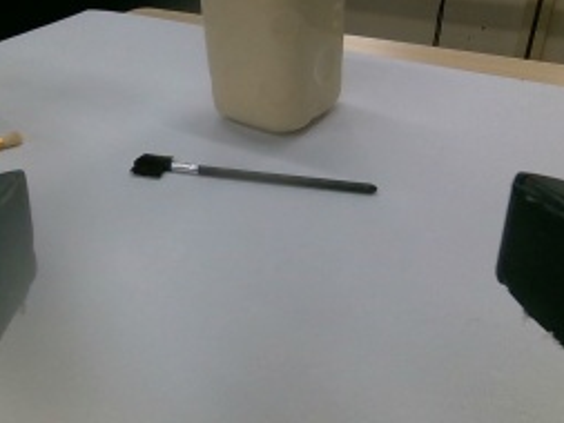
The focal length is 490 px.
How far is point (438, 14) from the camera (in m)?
1.431
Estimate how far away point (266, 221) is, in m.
0.278
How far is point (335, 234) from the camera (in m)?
0.262
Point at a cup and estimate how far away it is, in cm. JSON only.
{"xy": [273, 43], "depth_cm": 31.4}
